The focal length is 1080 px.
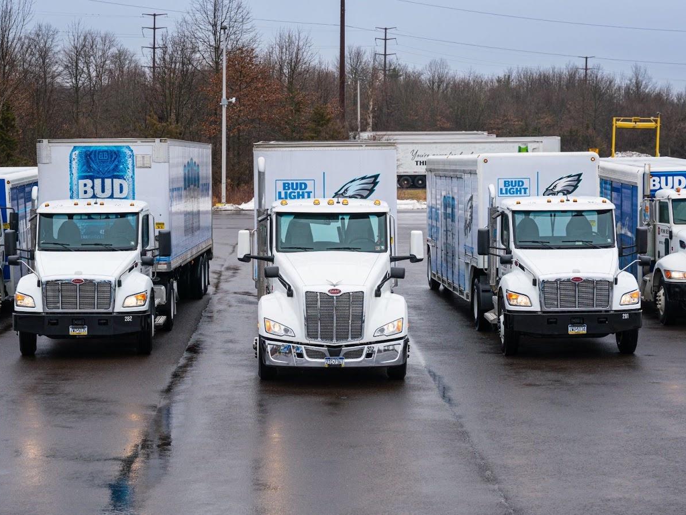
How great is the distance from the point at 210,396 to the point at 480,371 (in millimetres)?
4312

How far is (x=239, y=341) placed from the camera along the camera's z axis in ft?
62.5

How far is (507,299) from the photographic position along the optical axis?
1708cm

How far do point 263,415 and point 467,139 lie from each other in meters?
49.4

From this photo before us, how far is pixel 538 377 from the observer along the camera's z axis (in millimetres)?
15659

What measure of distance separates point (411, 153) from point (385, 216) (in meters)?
54.6

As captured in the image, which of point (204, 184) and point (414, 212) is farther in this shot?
point (414, 212)

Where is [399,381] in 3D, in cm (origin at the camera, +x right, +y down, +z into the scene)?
(81, 176, 1528)

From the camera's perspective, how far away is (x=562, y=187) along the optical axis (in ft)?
67.0

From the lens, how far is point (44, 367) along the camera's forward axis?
16.5 meters

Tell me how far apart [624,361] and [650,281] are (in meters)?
5.45

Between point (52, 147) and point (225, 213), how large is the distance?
3686 centimetres

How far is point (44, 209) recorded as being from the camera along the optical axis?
1850cm

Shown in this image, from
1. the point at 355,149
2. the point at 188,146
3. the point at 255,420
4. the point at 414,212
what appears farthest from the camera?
the point at 414,212

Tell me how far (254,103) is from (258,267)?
188 feet

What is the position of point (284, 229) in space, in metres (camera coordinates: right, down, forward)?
(-0.88, -0.42, 16.24)

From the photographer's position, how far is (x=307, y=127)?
70728mm

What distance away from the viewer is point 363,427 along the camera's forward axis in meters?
12.4

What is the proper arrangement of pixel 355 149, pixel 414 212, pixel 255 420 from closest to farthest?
1. pixel 255 420
2. pixel 355 149
3. pixel 414 212

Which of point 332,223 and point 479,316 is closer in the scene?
point 332,223

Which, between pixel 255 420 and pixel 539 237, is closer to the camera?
pixel 255 420

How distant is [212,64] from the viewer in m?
75.2

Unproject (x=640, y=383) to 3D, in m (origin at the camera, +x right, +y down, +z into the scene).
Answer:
(4.20, 1.78, 15.23)
